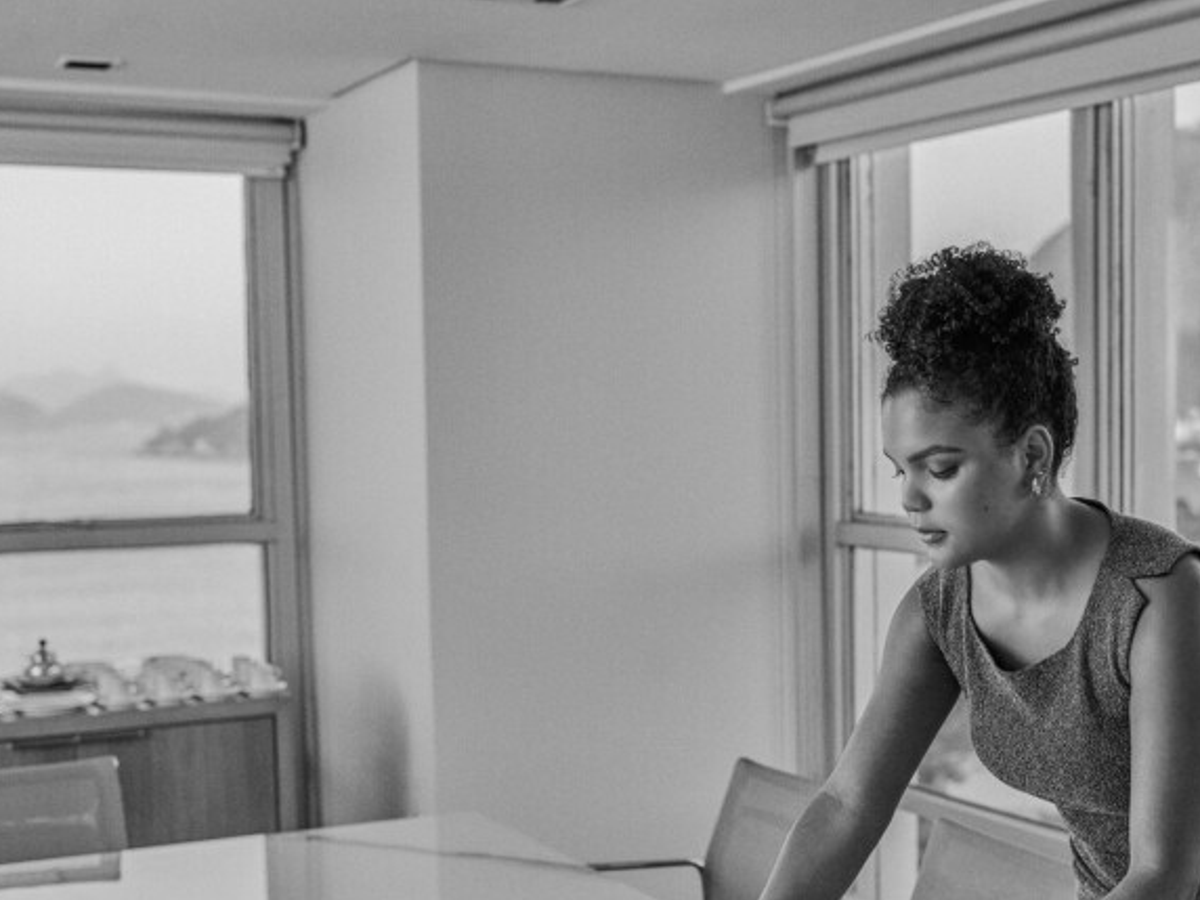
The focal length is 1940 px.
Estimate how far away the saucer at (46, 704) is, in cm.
479.7
